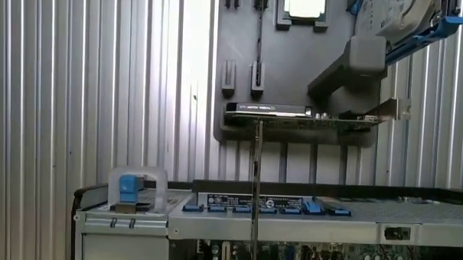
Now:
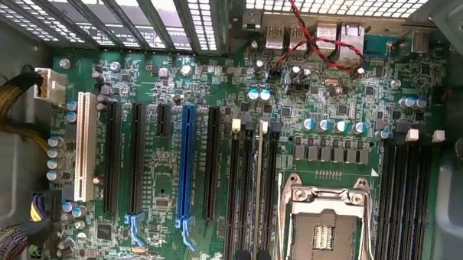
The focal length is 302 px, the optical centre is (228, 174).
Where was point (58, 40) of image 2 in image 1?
hidden
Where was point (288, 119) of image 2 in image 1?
[353, 253]
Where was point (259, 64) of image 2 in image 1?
hidden
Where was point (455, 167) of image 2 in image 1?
out of view
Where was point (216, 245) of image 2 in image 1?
out of view
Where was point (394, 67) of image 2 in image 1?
hidden
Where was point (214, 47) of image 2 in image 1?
hidden
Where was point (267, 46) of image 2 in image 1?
hidden
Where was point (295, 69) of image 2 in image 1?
hidden
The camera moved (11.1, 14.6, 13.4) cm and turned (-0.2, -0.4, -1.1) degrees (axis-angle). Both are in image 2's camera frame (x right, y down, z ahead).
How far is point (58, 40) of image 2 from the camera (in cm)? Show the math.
Same point in image 1: hidden, so can't triangulate
Depth by eye ≈ 22.9 cm
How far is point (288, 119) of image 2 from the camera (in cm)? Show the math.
Same point in image 1: (353, 253)
Lens distortion: small
Without the rotation = (353, 253) rotated by (0.2, 0.4, 1.1) degrees = (354, 255)
Shift in y = 255 − 119 = 136 px
Pixels from centre = 255 − 174 = 81 px
Depth = (focal length × move down − pixels from centre × move ahead) / shift = (302 × 14.6 − 81 × 13.4) / 136 = (4409.2 − 1085.4) / 136 = 3323.8 / 136 = 24.4 cm
